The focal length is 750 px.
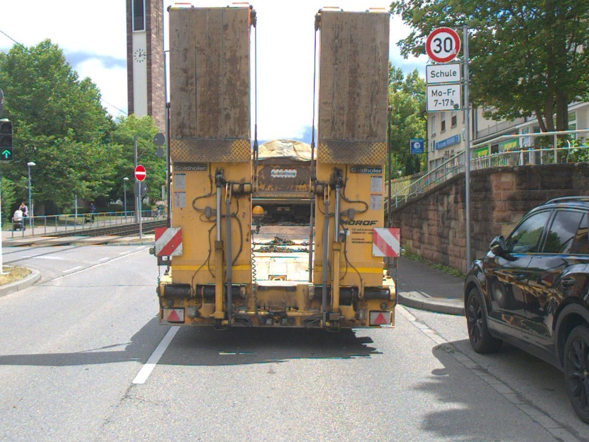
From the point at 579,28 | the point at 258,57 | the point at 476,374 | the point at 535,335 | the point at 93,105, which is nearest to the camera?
the point at 535,335

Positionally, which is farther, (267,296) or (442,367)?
(267,296)

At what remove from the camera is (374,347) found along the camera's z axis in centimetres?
814

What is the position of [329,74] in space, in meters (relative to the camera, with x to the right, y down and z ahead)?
(0.35, -1.41, 7.60)

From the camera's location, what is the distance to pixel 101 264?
19.5 m

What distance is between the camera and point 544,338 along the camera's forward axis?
6.32 m

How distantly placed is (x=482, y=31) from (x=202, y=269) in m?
9.42

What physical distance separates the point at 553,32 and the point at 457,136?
33037 mm

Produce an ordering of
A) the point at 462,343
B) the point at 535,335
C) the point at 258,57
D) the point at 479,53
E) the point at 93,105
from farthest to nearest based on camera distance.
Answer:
the point at 93,105, the point at 479,53, the point at 462,343, the point at 258,57, the point at 535,335

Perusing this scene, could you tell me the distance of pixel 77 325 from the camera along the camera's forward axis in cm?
950

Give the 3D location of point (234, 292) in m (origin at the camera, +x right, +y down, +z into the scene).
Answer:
(-0.62, 0.70, 7.79)

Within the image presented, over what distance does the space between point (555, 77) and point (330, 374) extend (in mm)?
10574

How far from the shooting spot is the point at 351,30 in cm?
760

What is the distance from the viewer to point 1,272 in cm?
1597

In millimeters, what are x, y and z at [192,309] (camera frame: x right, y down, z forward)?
(-1069, 879, 7890)

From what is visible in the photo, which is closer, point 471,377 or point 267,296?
point 471,377

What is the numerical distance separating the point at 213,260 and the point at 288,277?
91 centimetres

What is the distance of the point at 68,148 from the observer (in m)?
54.0

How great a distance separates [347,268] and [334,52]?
2114mm

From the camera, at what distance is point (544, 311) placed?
631 cm

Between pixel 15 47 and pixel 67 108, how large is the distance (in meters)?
5.66

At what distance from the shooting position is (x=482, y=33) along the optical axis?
49.2 feet
